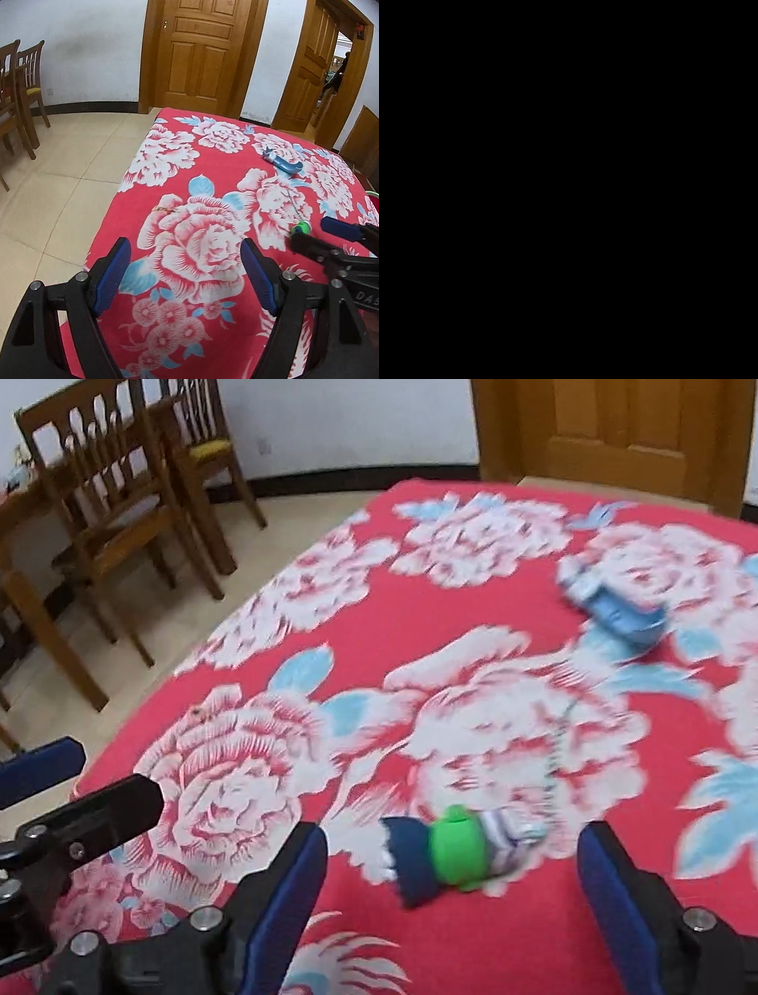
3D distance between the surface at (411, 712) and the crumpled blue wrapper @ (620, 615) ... 0.107 m
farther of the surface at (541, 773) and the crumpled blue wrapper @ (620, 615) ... The crumpled blue wrapper @ (620, 615)
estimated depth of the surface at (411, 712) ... 0.193 m
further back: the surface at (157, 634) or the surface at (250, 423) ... The surface at (250, 423)
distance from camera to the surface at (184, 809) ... 0.186 m
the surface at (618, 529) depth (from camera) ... 0.269 m
